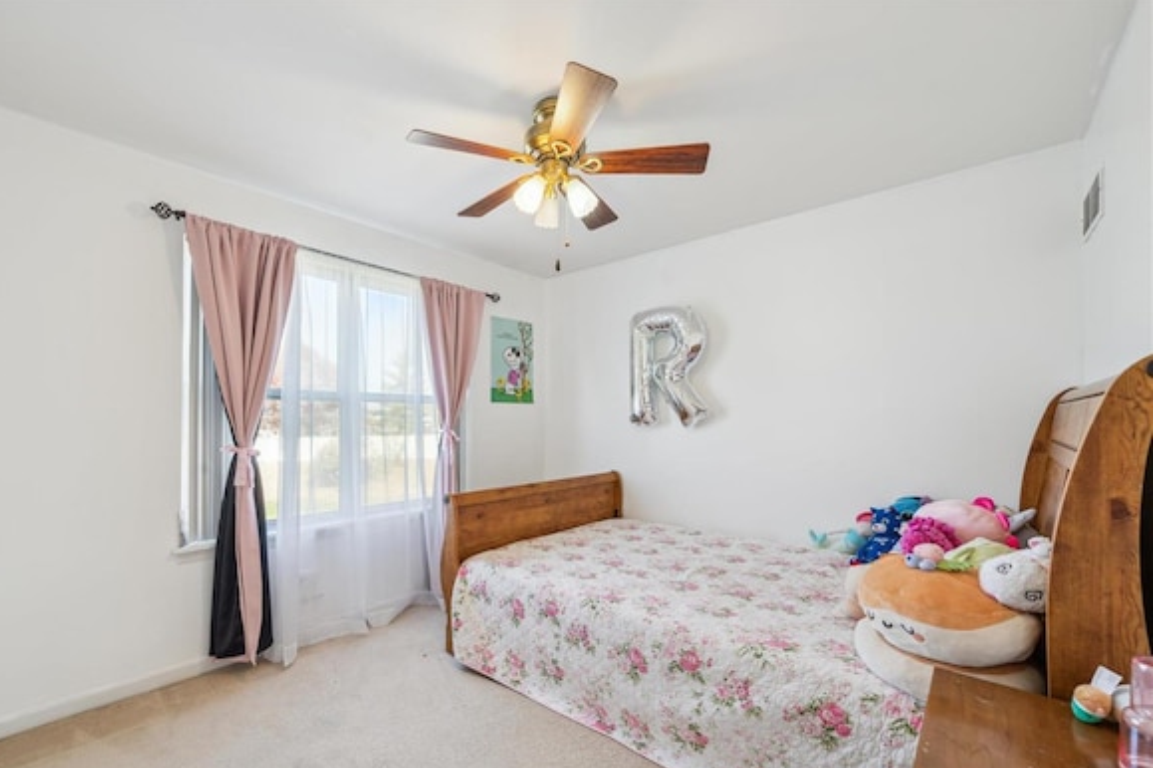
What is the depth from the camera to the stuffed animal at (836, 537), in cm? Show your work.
Edge pixels: (810, 540), (871, 518)
Physical span parallel to the image plane ≈ 30.8 cm
Span in the image = √((871 - 810)² + (540 - 518)²) = 65 px
Focal length ≈ 510 px
Distance = focal length × physical span / span in the image = 510 × 30.8 / 65 = 241.7 cm
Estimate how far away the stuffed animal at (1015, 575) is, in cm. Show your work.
Edge pixels: (1034, 537), (1034, 614)
Physical span parallel to the image plane ≈ 19.1 cm
Span in the image = 614 - 537 = 77 px
Distance = focal length × physical span / span in the image = 510 × 19.1 / 77 = 126.5 cm
